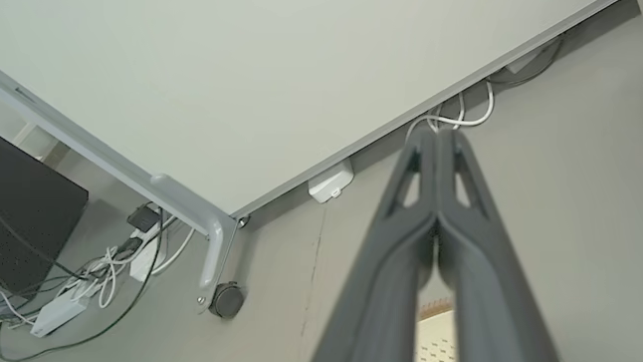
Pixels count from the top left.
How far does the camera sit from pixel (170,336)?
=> ~114 cm
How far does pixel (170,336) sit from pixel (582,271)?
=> ~88 cm
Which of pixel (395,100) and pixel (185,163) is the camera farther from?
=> Pixel (185,163)
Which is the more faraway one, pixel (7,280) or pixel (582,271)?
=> Pixel (7,280)
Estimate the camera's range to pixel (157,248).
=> ~137 cm
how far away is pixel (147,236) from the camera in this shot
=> ~151 cm
